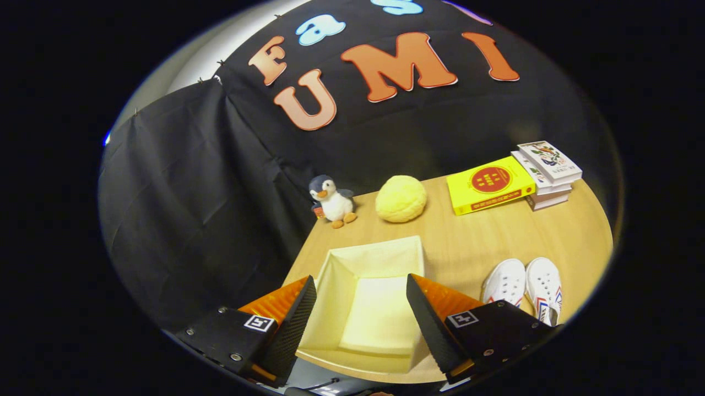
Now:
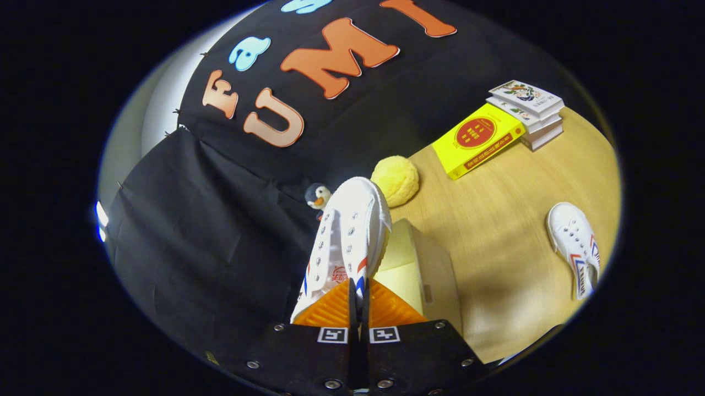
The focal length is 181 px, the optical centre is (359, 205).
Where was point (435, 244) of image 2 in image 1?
[427, 266]
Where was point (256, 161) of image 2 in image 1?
[271, 134]
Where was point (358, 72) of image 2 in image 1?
[409, 87]
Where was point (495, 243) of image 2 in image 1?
[476, 278]
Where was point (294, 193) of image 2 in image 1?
[293, 176]
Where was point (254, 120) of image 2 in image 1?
[289, 94]
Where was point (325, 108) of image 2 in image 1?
[362, 108]
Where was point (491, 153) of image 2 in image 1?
[497, 202]
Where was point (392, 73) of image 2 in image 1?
[439, 99]
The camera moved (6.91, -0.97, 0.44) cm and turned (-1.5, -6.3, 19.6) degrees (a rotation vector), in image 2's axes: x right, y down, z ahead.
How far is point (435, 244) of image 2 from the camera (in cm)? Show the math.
Same point in image 1: (427, 266)
Lens distortion: too large to triangulate
Estimated depth ≈ 30.2 cm
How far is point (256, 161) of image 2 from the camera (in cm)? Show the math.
Same point in image 1: (271, 134)
Lens distortion: too large to triangulate
Estimated depth ≈ 90.0 cm
